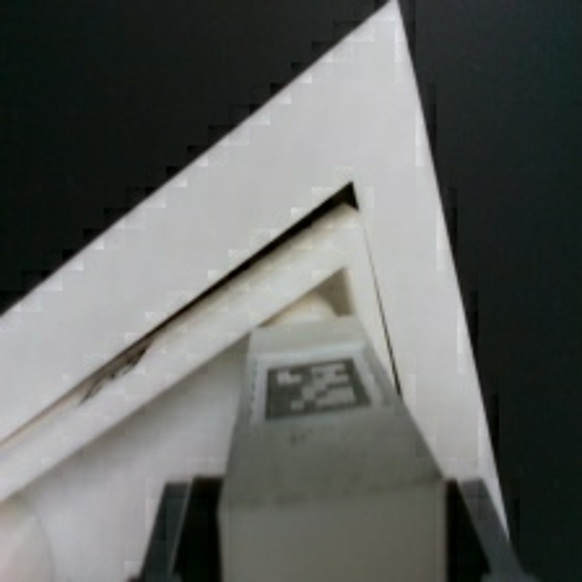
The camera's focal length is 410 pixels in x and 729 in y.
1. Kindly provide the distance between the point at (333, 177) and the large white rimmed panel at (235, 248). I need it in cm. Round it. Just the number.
3
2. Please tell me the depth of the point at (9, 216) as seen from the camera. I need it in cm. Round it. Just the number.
15
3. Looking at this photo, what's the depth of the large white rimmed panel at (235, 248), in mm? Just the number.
113
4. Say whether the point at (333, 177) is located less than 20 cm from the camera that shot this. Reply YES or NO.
YES
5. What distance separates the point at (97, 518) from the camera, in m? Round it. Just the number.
0.16
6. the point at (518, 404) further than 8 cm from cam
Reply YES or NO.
YES
